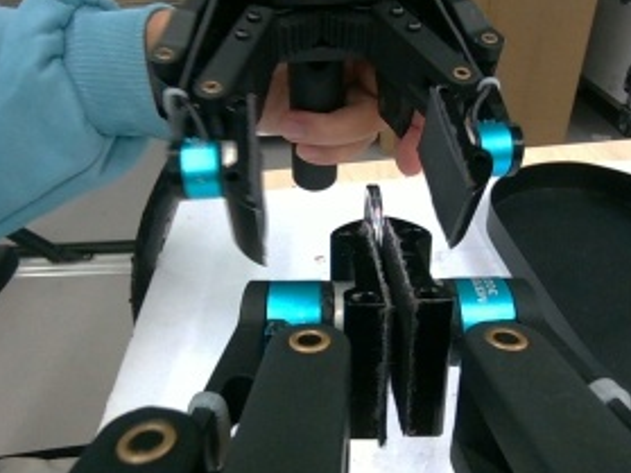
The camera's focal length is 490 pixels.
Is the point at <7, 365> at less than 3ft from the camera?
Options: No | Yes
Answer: No
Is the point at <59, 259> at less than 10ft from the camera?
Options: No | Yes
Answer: Yes
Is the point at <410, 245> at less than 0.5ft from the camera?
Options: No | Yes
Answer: Yes
